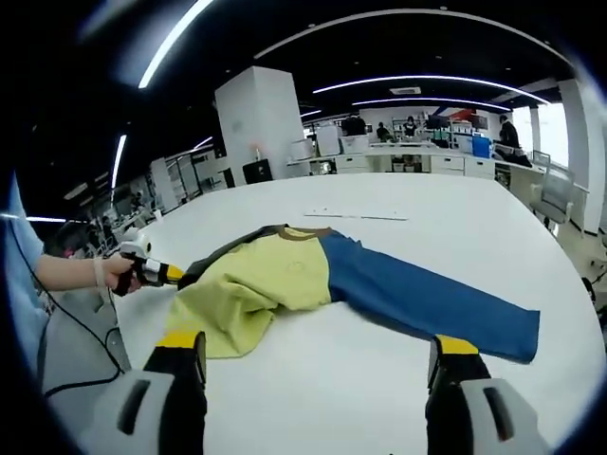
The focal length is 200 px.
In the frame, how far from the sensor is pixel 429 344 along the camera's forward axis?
0.171 meters

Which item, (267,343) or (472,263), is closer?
(267,343)

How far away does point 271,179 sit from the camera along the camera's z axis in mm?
2621

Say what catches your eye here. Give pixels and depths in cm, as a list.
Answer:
- white table [447, 193]: 54.1 cm
- brown collar [307, 231]: 46.2 cm
- blue sleeve [427, 299]: 22.5 cm

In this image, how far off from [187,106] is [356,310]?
467.0 centimetres

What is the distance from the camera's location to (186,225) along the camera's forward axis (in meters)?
0.816

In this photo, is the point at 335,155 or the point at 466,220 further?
the point at 335,155

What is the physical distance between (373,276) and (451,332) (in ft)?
0.472

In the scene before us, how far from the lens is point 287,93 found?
2.451 m

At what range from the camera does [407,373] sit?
14.9cm

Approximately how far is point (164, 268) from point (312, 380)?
0.345 metres

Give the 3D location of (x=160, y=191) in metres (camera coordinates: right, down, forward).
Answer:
(-4.317, -1.429, 4.296)

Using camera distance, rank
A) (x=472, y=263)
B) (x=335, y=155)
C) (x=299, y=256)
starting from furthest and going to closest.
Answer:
1. (x=335, y=155)
2. (x=299, y=256)
3. (x=472, y=263)

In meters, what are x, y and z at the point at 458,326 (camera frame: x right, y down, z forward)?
(0.169, 0.098, 0.174)

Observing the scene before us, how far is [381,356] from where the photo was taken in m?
0.176

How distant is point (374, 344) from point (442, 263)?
0.183 metres

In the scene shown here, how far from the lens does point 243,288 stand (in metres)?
0.246

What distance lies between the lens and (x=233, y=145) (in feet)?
8.967
